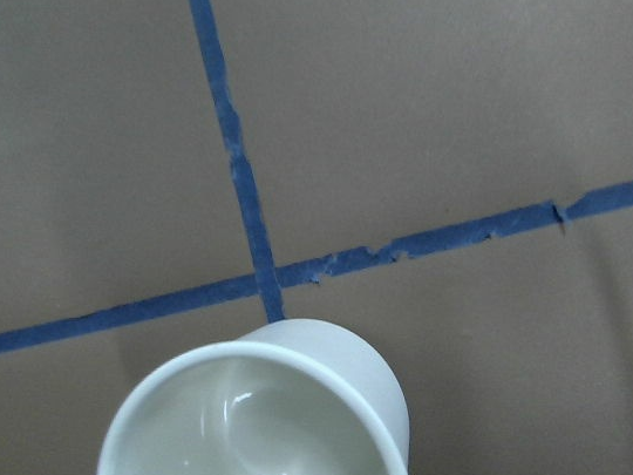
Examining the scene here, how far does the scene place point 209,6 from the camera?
0.822ft

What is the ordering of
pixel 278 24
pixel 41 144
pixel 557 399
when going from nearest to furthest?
pixel 557 399 < pixel 278 24 < pixel 41 144

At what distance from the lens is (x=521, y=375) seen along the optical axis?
0.223m

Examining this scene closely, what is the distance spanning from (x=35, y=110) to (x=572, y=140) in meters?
0.250

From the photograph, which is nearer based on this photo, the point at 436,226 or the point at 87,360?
the point at 436,226

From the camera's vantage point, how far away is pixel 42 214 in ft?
0.875

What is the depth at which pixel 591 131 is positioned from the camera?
219mm

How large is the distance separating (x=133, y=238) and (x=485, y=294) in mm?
162

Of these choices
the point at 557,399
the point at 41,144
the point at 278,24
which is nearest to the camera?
the point at 557,399

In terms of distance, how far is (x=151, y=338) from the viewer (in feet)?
0.837

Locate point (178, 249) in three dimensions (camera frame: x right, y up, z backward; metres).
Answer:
(-0.064, -0.005, -0.253)

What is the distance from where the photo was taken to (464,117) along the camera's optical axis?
22.8cm

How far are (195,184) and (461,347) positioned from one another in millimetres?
139

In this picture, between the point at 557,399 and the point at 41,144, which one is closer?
the point at 557,399

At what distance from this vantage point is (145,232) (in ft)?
0.840

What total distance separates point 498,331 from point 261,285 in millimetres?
103

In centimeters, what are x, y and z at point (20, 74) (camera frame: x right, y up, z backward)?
(-14.9, 8.2, -27.0)

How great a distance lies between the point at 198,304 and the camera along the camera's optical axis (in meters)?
0.251

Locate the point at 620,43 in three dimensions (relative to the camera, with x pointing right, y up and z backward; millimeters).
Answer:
(122, 78, -216)

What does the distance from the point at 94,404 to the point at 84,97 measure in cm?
14.8

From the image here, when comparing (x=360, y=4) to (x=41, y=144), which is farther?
(x=41, y=144)

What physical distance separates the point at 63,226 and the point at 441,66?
0.631 ft

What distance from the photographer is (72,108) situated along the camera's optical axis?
26.4cm
